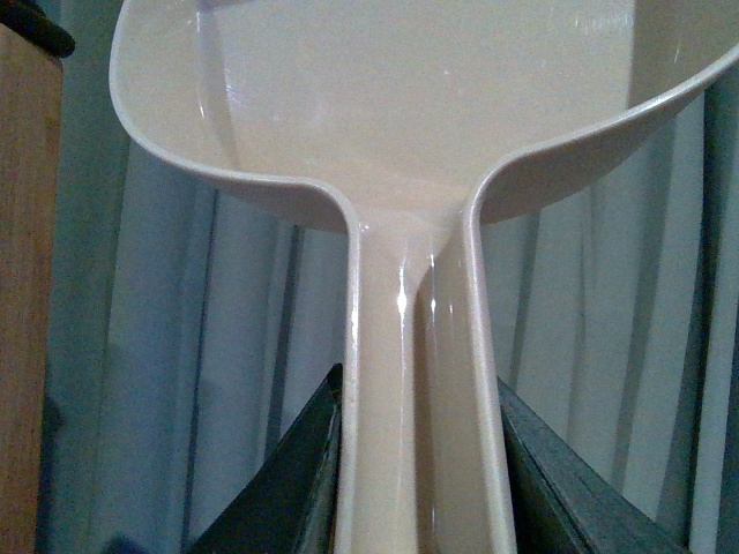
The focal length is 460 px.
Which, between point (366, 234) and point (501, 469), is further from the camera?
point (366, 234)

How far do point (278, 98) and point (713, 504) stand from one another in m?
0.808

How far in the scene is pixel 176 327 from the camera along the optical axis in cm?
73.2

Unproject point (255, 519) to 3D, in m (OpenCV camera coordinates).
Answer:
(-0.015, 0.032, 0.062)

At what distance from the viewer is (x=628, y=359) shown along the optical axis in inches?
26.85

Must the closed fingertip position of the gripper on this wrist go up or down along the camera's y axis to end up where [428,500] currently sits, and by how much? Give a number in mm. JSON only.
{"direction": "down", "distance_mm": 20}

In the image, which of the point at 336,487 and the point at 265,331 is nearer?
the point at 336,487

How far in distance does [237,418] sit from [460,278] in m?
0.694

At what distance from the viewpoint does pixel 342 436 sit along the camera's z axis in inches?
3.10

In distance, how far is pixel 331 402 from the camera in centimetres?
8.2

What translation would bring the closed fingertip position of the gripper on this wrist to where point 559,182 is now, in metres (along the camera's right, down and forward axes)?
(0.037, -0.046, 0.009)

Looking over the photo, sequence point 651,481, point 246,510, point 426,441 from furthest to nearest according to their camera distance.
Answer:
point 651,481, point 426,441, point 246,510

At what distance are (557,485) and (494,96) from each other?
14.8 cm

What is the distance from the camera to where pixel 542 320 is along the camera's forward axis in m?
0.686

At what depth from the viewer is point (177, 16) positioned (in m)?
0.189

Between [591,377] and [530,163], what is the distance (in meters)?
0.677

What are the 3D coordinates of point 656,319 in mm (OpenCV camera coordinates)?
(412, 51, 656)

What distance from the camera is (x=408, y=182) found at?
0.174 m

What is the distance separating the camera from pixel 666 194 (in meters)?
0.643

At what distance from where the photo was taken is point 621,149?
10.4 centimetres

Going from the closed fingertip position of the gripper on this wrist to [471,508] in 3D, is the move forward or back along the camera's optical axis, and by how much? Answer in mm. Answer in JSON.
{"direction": "back", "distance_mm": 27}

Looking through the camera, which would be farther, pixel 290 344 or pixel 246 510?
pixel 290 344

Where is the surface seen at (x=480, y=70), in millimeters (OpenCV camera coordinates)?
(43, -82, 176)

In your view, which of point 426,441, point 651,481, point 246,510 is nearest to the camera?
point 246,510

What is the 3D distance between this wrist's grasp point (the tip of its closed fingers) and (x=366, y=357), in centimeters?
1.7

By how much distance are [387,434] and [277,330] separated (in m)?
0.662

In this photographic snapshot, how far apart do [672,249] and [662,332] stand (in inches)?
4.70
